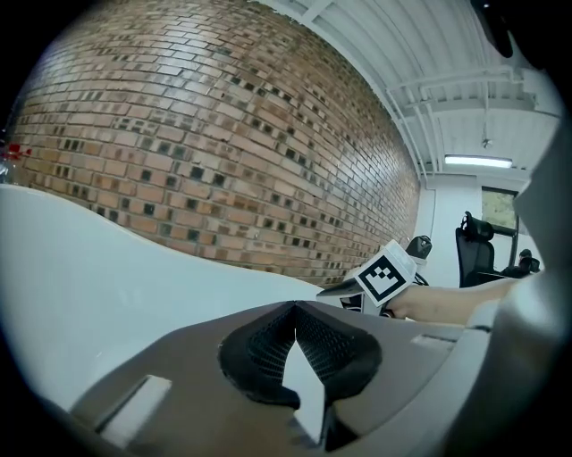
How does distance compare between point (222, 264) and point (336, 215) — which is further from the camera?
point (336, 215)

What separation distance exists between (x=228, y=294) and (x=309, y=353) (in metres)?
0.53

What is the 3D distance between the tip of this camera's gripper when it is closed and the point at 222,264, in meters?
0.49

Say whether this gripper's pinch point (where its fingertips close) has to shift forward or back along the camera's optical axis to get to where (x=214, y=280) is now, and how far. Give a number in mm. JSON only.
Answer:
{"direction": "forward", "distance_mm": 364}

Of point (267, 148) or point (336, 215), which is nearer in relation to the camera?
point (267, 148)

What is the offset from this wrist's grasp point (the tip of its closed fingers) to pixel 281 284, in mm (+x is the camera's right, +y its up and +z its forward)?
(-38, -213, 505)

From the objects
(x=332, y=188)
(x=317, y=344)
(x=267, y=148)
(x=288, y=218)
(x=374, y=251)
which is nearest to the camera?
(x=317, y=344)

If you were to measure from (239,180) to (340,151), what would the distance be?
0.66m

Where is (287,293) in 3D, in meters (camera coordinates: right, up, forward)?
(-0.004, -0.315, 0.618)

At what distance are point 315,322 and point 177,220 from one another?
568mm

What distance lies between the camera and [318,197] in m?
0.74

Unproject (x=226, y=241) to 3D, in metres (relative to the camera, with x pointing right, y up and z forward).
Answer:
(-0.259, -0.054, 0.537)

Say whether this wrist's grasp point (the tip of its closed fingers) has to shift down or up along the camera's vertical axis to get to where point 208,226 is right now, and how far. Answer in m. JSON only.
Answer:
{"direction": "up", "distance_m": 0.063}

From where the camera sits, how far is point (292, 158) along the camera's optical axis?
61.6 centimetres

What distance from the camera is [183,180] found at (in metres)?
0.41

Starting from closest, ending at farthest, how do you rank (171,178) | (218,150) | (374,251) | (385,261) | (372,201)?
1. (385,261)
2. (171,178)
3. (218,150)
4. (372,201)
5. (374,251)

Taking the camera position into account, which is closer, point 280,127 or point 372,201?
point 280,127

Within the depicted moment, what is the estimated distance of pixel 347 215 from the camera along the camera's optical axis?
2.937 ft

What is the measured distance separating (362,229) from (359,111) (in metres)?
1.00

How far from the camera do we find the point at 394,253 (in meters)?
0.16

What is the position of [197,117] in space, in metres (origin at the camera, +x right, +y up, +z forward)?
(-0.354, 0.439, 0.379)

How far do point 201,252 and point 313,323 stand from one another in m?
0.56

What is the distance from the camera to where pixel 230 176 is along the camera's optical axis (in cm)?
49.7

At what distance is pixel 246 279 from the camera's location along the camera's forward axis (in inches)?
21.27

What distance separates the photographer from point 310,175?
0.69 meters

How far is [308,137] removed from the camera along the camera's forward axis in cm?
63.6

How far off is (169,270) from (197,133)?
529 millimetres
